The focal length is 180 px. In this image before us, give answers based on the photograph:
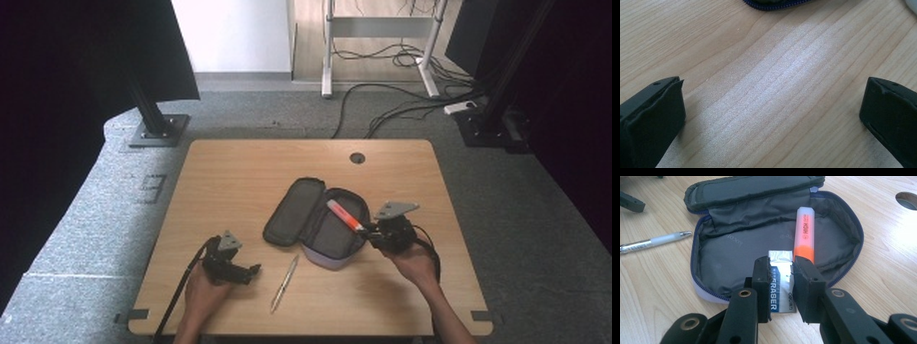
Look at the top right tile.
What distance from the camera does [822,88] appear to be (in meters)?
0.106

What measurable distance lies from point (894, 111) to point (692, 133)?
9.1 cm

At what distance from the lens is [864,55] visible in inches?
4.57

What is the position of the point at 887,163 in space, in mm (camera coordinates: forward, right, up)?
(92, 59, -39)

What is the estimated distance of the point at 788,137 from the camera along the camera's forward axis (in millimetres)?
94

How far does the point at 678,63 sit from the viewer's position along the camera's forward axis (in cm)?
10.8

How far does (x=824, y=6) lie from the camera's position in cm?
13.1

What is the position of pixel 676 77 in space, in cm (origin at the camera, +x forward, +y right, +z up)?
(8.0, -4.1, 0.3)

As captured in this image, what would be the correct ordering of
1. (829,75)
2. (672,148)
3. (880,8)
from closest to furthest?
1. (672,148)
2. (829,75)
3. (880,8)

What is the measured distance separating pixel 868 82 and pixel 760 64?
2.26 inches

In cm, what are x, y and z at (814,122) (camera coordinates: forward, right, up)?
(9.8, 2.4, -2.1)

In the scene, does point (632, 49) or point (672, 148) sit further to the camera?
point (632, 49)

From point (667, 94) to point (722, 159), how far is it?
41 millimetres

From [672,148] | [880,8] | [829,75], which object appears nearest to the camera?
[672,148]

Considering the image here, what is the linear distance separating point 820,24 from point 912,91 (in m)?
0.071

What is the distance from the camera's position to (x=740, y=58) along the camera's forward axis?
0.111 m

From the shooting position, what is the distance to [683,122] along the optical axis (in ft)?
0.303

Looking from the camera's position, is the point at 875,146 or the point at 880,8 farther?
the point at 880,8

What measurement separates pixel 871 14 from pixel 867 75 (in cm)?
4.8

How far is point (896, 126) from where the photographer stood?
70 millimetres

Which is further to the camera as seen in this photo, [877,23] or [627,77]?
[877,23]

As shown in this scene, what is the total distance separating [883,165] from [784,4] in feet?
0.348

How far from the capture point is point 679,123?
8.5 cm
